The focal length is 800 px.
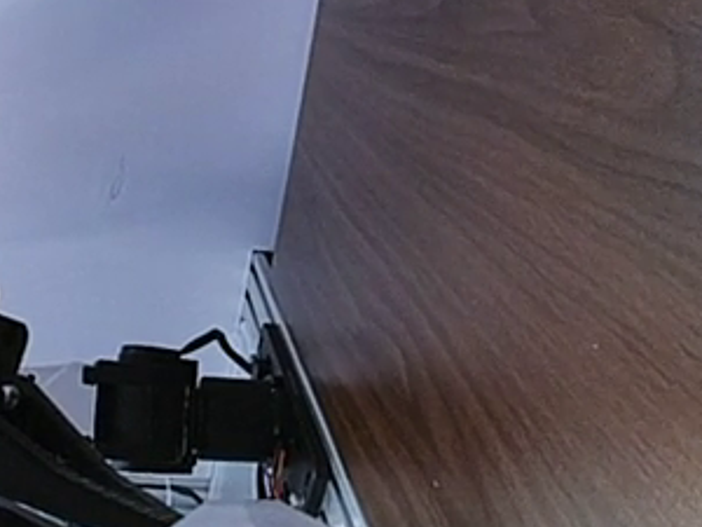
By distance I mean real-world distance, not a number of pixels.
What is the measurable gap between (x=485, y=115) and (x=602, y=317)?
0.120m

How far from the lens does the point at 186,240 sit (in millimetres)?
720

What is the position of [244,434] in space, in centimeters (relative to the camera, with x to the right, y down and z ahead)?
(-7.3, 12.1, 55.1)

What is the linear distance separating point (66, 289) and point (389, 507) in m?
0.438

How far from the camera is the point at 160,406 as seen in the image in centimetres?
52.0

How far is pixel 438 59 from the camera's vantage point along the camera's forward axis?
38.7cm

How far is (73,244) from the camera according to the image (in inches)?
27.46

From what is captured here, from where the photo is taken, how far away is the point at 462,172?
356mm

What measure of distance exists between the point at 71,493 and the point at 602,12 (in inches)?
8.70

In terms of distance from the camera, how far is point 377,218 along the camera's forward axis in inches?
17.88

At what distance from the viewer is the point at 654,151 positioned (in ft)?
0.755

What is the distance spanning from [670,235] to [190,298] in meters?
0.582

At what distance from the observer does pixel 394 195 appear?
43.3 cm

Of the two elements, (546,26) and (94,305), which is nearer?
(546,26)

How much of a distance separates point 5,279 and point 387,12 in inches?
17.84

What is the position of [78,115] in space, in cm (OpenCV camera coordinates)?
(-23.5, -12.6, 64.9)

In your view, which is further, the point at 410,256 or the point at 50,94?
the point at 50,94

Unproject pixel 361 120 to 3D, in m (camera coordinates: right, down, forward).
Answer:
(0.007, -0.089, 0.493)

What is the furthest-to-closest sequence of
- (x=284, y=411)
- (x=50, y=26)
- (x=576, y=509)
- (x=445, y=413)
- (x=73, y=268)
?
(x=73, y=268) → (x=50, y=26) → (x=284, y=411) → (x=445, y=413) → (x=576, y=509)

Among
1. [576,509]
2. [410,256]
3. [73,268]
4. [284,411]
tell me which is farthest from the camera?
[73,268]

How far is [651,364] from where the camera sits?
0.740 ft

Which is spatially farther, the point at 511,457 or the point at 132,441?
the point at 132,441

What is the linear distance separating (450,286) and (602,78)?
13.2 centimetres
